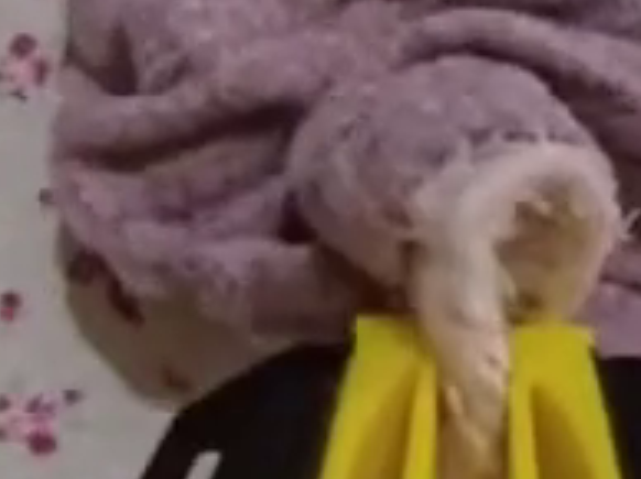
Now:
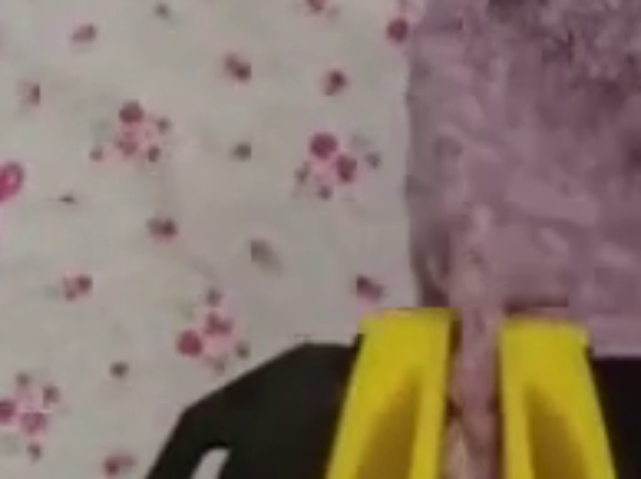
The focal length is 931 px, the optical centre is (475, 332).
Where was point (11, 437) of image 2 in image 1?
out of view
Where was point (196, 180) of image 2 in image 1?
out of view
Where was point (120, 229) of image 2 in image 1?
out of view
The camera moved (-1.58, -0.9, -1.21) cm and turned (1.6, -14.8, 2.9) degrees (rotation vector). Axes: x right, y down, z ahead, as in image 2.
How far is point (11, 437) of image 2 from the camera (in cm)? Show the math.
Match in image 1: out of view, so can't triangulate
Depth by eye ≈ 20.7 cm
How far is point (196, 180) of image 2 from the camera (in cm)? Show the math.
Match in image 1: out of view, so can't triangulate
Depth by eye ≈ 22.1 cm
